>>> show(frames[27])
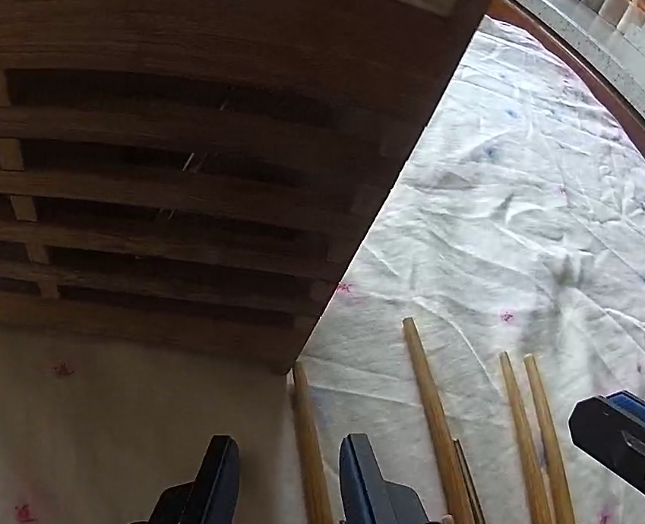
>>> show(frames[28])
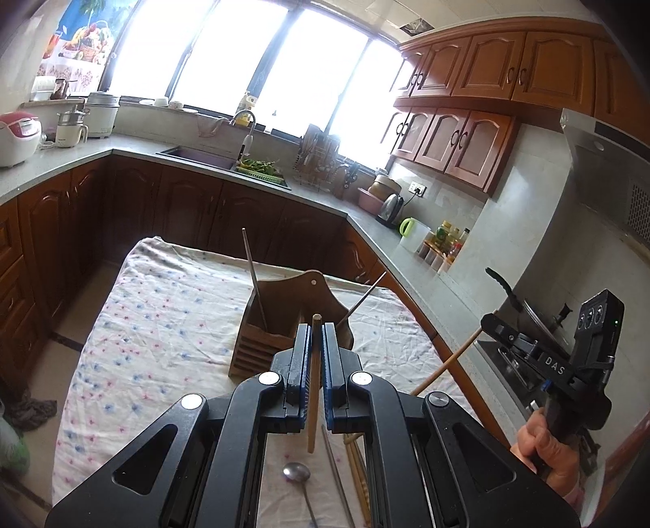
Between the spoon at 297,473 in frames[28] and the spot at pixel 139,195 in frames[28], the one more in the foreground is the spoon at 297,473 in frames[28].
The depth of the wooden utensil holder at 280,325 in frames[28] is 36 cm.
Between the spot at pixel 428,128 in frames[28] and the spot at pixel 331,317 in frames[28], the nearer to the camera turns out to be the spot at pixel 331,317 in frames[28].
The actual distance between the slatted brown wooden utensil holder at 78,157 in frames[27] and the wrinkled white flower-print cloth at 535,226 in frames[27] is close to 23 cm.
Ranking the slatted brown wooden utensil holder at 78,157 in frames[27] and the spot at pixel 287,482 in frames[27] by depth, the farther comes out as the spot at pixel 287,482 in frames[27].
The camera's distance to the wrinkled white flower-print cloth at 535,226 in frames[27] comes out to 24 cm.
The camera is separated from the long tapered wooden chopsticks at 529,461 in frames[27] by 15 cm.
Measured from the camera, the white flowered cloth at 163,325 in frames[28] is 36 cm away.
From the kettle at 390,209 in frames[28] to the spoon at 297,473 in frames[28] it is 154 cm.
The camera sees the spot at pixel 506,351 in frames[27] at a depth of 18 cm.
